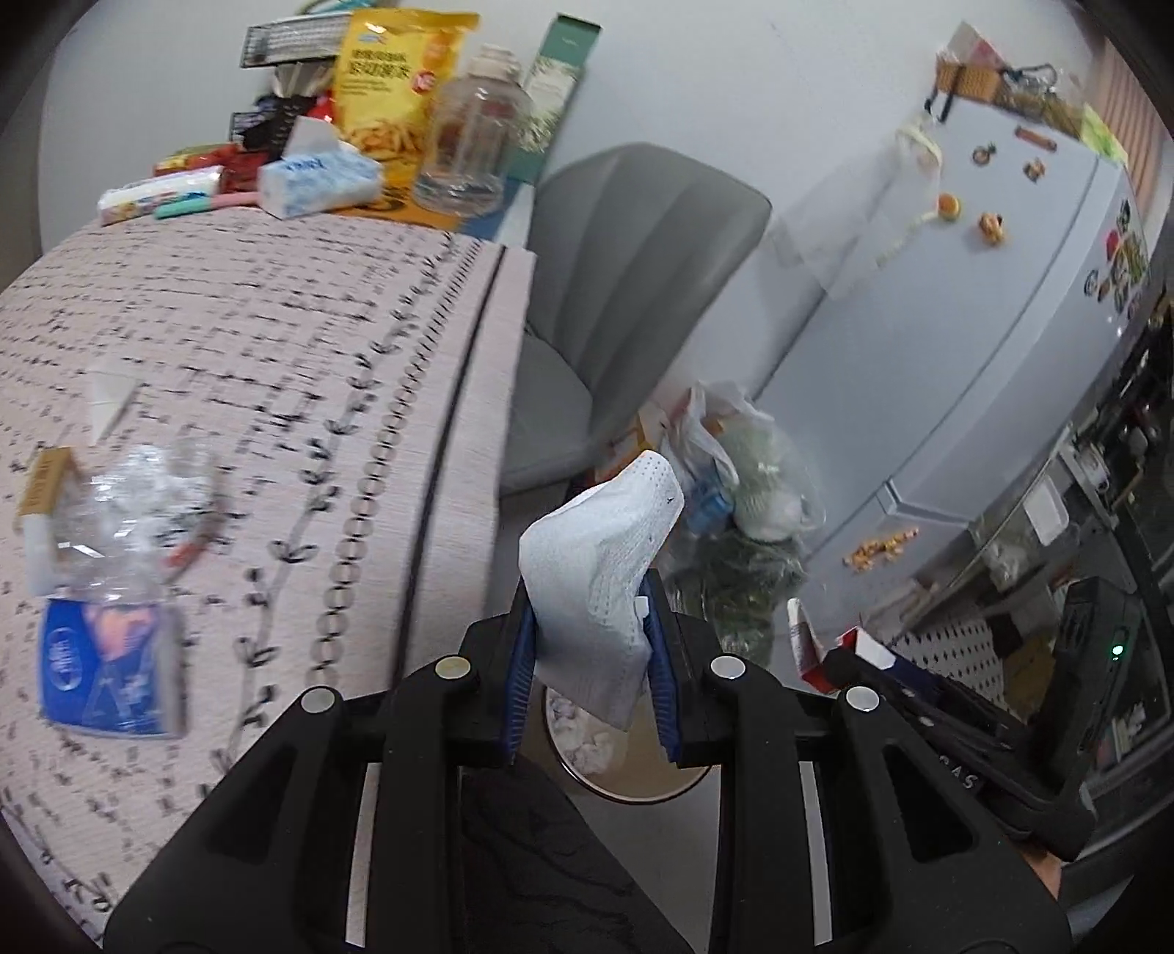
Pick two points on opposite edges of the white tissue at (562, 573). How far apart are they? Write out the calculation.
Real size: about 2.8 cm
Edge pixels: (519, 564), (637, 590)
Size in the image = sqrt((637 - 519)^2 + (590 - 564)^2) = 121 px
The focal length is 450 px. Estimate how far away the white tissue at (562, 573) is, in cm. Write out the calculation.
Distance from the camera = focal length * real size / size in the image = 450 * 2.8 / 121 = 10.4 cm
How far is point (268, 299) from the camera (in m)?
0.26
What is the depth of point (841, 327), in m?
0.87
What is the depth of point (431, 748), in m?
0.06
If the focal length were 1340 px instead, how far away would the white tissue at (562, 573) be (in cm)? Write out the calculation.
Distance from the camera = focal length * real size / size in the image = 1340 * 2.8 / 121 = 31.0 cm
